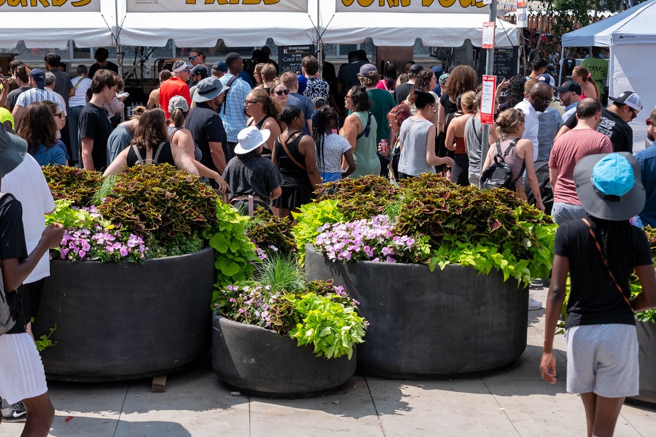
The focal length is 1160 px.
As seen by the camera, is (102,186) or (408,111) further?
(408,111)

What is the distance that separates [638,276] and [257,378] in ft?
8.99

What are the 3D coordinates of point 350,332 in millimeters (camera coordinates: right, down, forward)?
(145, 734, 7413)

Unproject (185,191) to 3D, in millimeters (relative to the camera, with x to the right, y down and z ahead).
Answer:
(-1001, -191, 8099)

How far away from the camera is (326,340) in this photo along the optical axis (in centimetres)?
736

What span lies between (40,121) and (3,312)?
3.16 metres

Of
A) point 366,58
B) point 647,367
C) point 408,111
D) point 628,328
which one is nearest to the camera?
point 628,328

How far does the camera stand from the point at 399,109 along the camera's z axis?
13033 mm

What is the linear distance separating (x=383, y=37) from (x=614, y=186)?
11.5 meters

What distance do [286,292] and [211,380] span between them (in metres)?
0.86

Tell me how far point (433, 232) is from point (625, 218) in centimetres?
261

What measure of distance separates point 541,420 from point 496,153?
366cm

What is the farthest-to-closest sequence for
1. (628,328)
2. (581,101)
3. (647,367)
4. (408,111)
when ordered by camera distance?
(408,111) > (581,101) > (647,367) > (628,328)

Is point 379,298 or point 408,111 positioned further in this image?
point 408,111

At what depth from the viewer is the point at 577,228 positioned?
552 centimetres

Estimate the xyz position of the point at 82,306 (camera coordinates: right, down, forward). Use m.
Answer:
(-1.62, 0.58, 7.51)

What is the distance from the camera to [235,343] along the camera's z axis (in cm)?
750

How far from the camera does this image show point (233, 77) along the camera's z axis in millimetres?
14950

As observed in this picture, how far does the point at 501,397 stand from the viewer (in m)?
7.76

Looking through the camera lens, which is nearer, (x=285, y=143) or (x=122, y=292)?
(x=122, y=292)

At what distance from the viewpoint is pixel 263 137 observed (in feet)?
30.9

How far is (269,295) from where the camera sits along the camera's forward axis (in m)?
7.62

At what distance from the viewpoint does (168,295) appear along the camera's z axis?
7.68 m
